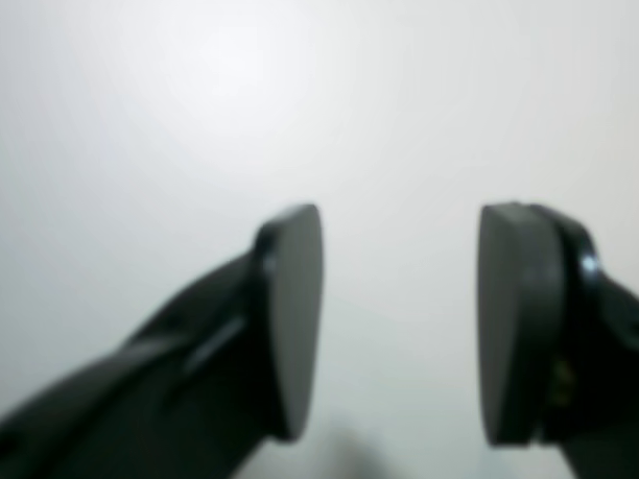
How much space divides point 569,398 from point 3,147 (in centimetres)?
15.6

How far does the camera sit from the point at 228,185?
0.587 feet

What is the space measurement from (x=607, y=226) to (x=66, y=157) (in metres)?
0.185

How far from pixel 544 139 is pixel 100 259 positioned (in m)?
0.157

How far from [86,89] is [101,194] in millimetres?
31

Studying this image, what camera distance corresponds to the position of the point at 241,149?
0.596 feet

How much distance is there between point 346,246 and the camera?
7.21 inches

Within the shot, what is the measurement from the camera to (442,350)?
18.3 cm

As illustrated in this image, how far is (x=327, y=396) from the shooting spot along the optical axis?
6.79 inches

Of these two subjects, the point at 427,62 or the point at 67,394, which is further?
the point at 427,62

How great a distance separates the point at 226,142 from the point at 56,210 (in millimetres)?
50

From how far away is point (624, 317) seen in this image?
0.260 ft

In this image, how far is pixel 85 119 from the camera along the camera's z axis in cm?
17.4

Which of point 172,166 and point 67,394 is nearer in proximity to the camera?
point 67,394

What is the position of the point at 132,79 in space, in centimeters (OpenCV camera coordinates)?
(-5.3, -4.6, 17.9)

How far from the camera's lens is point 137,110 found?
17.7 centimetres

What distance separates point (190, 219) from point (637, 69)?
191mm

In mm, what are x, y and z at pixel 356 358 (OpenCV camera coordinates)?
(12, 38, 177)

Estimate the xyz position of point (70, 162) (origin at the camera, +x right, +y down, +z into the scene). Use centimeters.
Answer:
(-6.7, -2.1, 17.1)

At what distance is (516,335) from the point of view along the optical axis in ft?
0.270

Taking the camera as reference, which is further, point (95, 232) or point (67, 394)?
point (95, 232)
